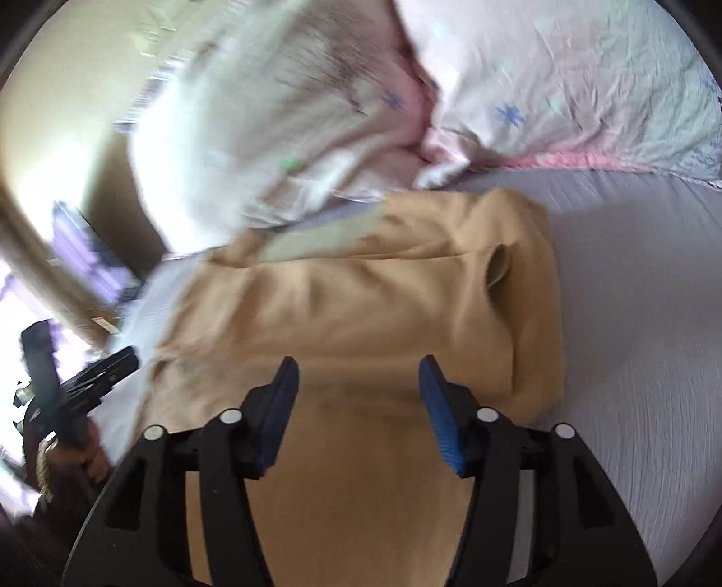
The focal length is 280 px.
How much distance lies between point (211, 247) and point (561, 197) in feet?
1.443

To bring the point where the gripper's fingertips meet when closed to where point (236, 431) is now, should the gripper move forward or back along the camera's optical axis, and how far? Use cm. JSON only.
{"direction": "back", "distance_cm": 6.0}

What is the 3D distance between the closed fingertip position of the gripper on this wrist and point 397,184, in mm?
207

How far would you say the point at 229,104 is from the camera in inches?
8.64

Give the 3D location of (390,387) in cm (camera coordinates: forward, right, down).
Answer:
(16.0, 1.9, 5.5)

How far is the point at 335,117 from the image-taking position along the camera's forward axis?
0.226 meters

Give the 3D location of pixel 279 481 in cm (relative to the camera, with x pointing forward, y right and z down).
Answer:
(15.2, -5.4, 12.6)

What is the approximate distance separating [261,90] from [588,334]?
364 millimetres

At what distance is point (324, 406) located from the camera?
0.175 metres

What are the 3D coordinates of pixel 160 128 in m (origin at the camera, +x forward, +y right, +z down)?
(0.262, -0.283, -0.238)

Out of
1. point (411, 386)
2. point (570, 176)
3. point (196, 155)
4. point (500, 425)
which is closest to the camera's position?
point (500, 425)

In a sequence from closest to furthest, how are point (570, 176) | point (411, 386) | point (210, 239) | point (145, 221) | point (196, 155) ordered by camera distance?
point (411, 386) < point (570, 176) < point (196, 155) < point (210, 239) < point (145, 221)

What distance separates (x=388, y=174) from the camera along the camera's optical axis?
26.1 cm

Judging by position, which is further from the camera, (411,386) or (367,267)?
(367,267)

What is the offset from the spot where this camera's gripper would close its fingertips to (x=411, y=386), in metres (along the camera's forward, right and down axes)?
(0.027, 0.030, 0.017)

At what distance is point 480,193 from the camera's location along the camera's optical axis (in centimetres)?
23.3

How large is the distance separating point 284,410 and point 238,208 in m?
0.277

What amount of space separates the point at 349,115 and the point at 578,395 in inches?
11.98

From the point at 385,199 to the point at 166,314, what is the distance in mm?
455

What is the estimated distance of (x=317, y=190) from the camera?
0.273 metres

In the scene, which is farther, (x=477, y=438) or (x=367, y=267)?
(x=367, y=267)

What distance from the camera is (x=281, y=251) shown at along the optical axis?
1.076 feet

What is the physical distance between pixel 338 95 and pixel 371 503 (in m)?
0.322

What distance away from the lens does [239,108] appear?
22.1 centimetres

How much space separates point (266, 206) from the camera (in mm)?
290

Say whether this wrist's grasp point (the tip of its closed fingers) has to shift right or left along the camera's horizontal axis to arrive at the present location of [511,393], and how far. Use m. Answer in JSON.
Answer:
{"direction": "right", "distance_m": 0.080}

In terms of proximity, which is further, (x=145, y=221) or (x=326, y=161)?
(x=145, y=221)
